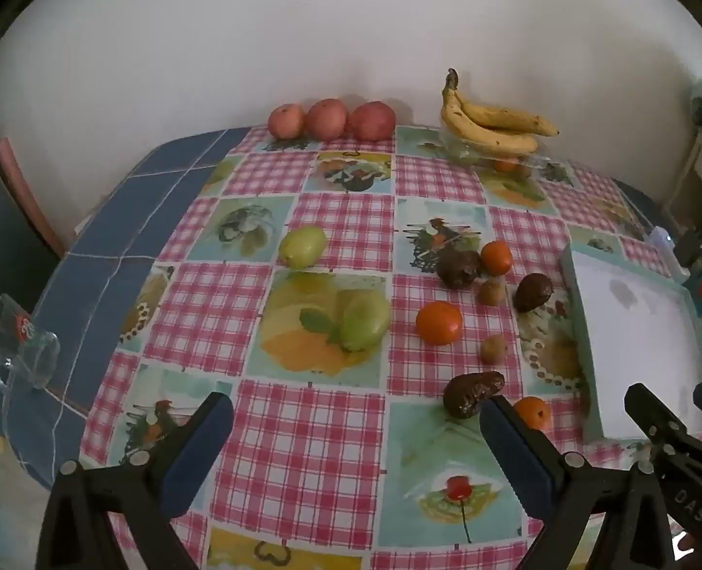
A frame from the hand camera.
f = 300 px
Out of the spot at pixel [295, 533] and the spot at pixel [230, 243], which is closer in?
spot at pixel [295, 533]
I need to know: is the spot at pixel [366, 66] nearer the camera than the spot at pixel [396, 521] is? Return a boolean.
false
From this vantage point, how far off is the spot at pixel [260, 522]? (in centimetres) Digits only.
15.4
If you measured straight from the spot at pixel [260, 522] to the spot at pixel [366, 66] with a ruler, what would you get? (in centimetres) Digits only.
64.8
